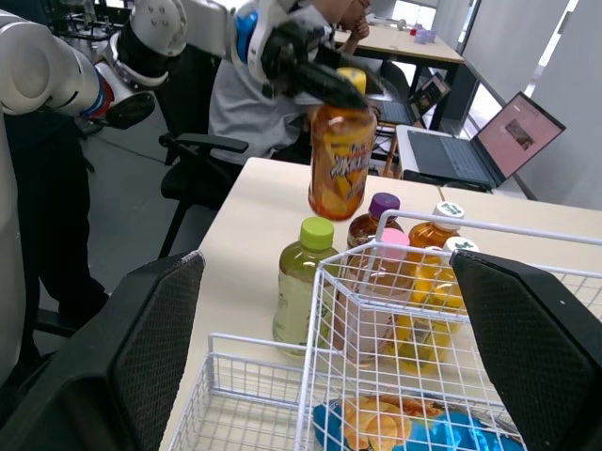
What distance is the person near (241, 108) from the camera at? (Unit: cm) Number only.
Answer:
104.3
Could you estimate how far the point at (419, 288) is from the camera? (Unit: cm) Number only.
Answer:
33.3
What distance separates the point at (513, 293) from the camera? (Unit: cm) Number only.
Answer:
7.6
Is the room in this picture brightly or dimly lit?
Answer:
The room is brightly lit, with strong light coming in near the top right.
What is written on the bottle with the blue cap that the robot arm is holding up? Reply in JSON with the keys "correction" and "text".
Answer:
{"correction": "The cap of the held bottle is yellow, not blue.", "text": "Minute Maid"}
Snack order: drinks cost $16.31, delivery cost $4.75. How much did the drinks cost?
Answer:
$16.31
how far away is the point at (455, 264) from the person near (241, 108)
(Unit: cm) Number only.
Answer:
102.5
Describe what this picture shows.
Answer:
A robot arm holds a bottle of orange-coloured drink above a table with other drink bottles and a white wire basket, with an open laptop and office furniture behind.
